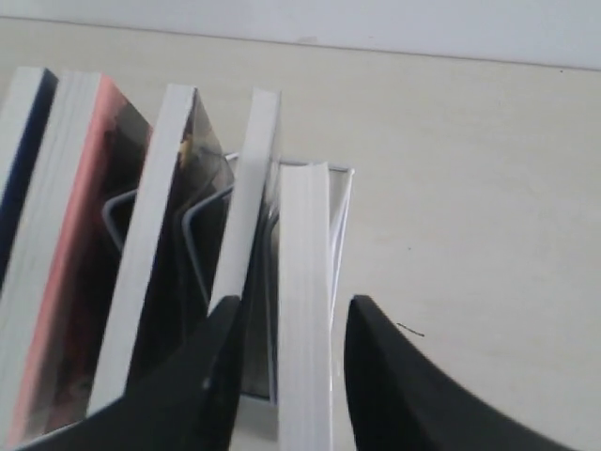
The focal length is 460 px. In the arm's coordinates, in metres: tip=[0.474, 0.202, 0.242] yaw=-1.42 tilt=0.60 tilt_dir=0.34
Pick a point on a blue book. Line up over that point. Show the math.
Blue book: at (23, 141)
Going straight down, the gripper lands at: (308, 326)
Error right in the picture ≈ -0.119 m
Error up in the picture ≈ 0.071 m
Picture right, in the arm's axes = (cos(yaw), sin(yaw)) = (cos(-1.42), sin(-1.42)) = (0.150, -0.989)
Picture up, in the arm's axes = (-sin(yaw), cos(yaw)) = (0.989, 0.150)
Move = error right * picture right + error up * picture up = -0.119 * (0.150, -0.989) + 0.071 * (0.989, 0.150) = (0.052, 0.128) m
Target = tip + move = (0.474, 0.202) + (0.052, 0.128) = (0.526, 0.330) m
Distance to move = sqrt(0.052^2 + 0.128^2) = 0.138 m
Lined up already (within 0.02 m)? 0.138 >= 0.02, so no
